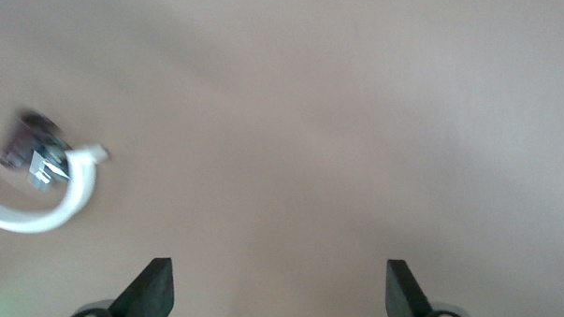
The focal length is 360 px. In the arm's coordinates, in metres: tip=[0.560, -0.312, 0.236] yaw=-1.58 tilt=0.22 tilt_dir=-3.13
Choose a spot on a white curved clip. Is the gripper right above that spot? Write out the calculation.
White curved clip: at (81, 159)
Spot straight below the gripper: (291, 132)
Gap right in the picture ≈ -0.229 m
Gap up in the picture ≈ -0.022 m
Picture right, in the arm's axes = (cos(yaw), sin(yaw)) = (cos(-1.58), sin(-1.58)) = (-0.009, -1.000)
Picture up, in the arm's axes = (-sin(yaw), cos(yaw)) = (1.000, -0.009)
Move = gap right · picture right + gap up · picture up = -0.229 · (-0.009, -1.000) + (-0.022) · (1.000, -0.009) = (-0.020, 0.229) m
New position = tip + move = (0.560, -0.312) + (-0.020, 0.229) = (0.540, -0.083) m
Length of the move = √((-0.020)² + 0.229²) = 0.230 m
Lined up (within 0.02 m)? 0.230 ≥ 0.02, so no
